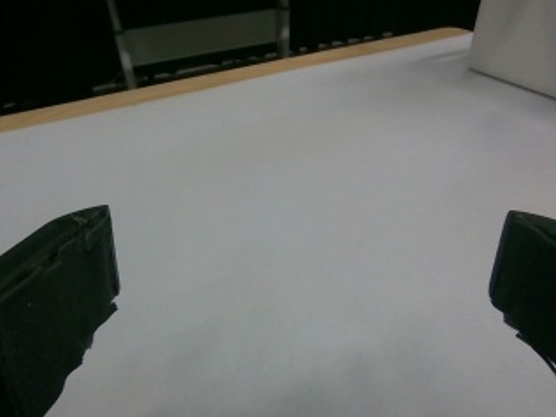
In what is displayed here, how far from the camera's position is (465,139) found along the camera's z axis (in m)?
0.336

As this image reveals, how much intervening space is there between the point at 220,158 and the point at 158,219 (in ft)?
0.274

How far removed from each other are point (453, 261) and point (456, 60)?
0.378 m

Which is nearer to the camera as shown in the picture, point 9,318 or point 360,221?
point 9,318

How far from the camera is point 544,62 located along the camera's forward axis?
392 mm

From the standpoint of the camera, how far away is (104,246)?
0.267 ft

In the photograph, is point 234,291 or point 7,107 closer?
point 234,291

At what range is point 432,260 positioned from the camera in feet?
0.739

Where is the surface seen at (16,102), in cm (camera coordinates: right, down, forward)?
(-118.9, -48.3, 169.2)

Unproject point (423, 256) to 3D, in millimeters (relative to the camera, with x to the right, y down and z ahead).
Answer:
(86, 29, 228)

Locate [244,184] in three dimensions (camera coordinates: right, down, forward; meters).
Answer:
(-0.025, -0.018, 0.285)

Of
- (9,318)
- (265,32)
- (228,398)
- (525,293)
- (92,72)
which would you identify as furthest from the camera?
(265,32)

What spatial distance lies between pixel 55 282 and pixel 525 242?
9.2 cm

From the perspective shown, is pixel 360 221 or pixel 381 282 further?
pixel 360 221

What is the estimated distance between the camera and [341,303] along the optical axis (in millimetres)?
201

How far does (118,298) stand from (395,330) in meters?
0.145

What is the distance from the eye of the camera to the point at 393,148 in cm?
32.5

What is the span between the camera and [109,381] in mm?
168

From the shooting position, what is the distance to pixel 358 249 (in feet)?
0.761

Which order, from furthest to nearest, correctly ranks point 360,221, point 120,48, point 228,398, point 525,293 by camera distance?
point 120,48, point 360,221, point 228,398, point 525,293

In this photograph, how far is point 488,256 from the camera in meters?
0.228

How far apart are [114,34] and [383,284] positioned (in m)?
1.654

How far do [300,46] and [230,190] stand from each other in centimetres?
239.9
